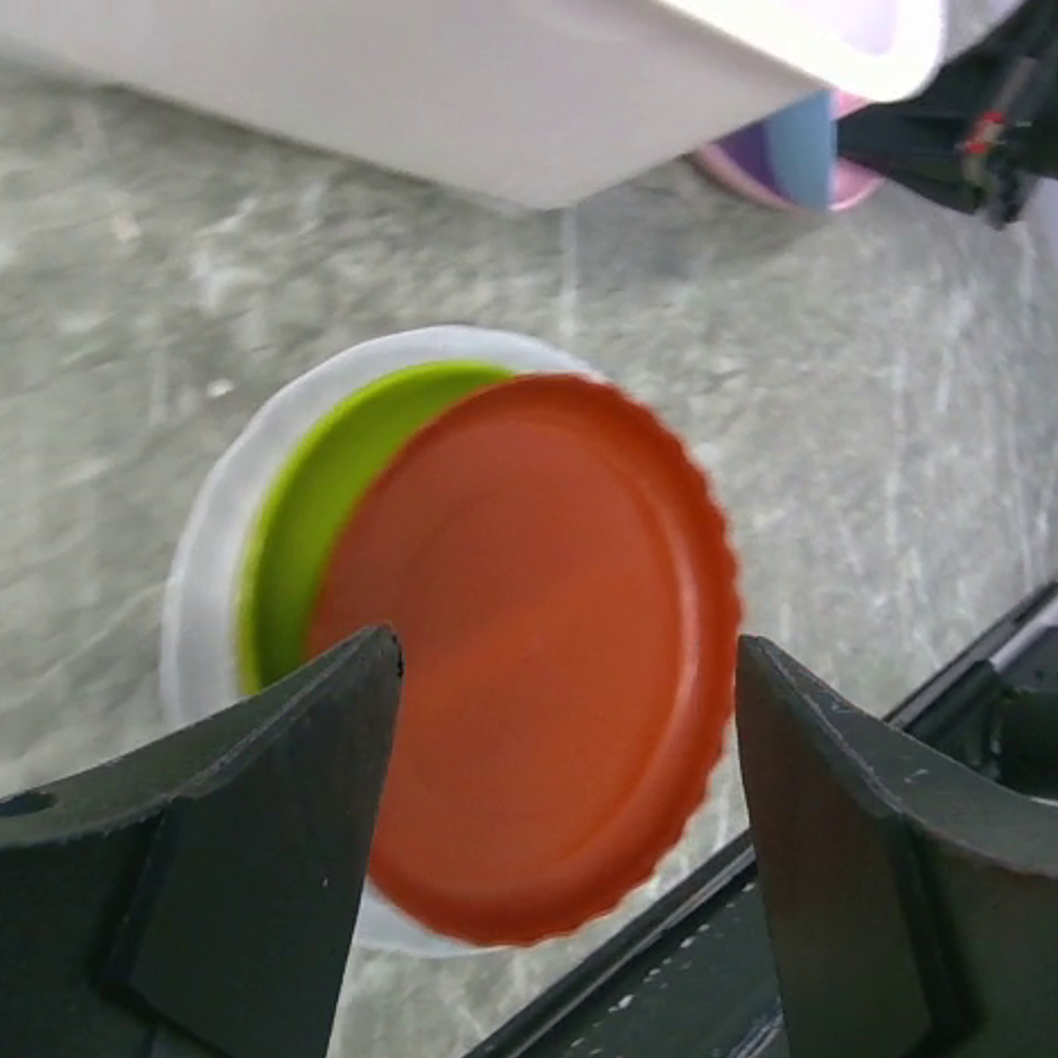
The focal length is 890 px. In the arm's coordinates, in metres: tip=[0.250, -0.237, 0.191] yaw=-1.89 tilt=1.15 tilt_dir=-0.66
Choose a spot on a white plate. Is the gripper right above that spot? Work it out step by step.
White plate: at (201, 592)
Spot straight below the gripper: (261, 662)
Offset right in the image ≈ -0.029 m
Offset up in the image ≈ 0.018 m
Image right, in the arm's axes = (cos(yaw), sin(yaw)) = (cos(-1.89), sin(-1.89)) = (-0.314, -0.949)
Image up, in the arm's axes = (-sin(yaw), cos(yaw)) = (0.949, -0.314)
Move = offset right × image right + offset up × image up = -0.029 × (-0.314, -0.949) + 0.018 × (0.949, -0.314) = (0.026, 0.022) m
Goal = tip + move = (0.250, -0.237) + (0.026, 0.022) = (0.276, -0.215) m
Length of the move = √(0.026² + 0.022²) = 0.034 m
Lined up (within 0.02 m)? 0.034 ≥ 0.02, so no
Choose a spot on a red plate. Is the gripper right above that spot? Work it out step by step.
Red plate: at (542, 551)
Spot straight below the gripper: (261, 662)
Offset right in the image ≈ 0.070 m
Offset up in the image ≈ 0.037 m
Image right, in the arm's axes = (cos(yaw), sin(yaw)) = (cos(-1.89), sin(-1.89)) = (-0.314, -0.949)
Image up, in the arm's axes = (-sin(yaw), cos(yaw)) = (0.949, -0.314)
Move = offset right × image right + offset up × image up = 0.070 × (-0.314, -0.949) + 0.037 × (0.949, -0.314) = (0.013, -0.078) m
Goal = tip + move = (0.250, -0.237) + (0.013, -0.078) = (0.263, -0.315) m
Length of the move = √(0.013² + (-0.078)²) = 0.079 m
Lined up (within 0.02 m)? 0.079 ≥ 0.02, so no
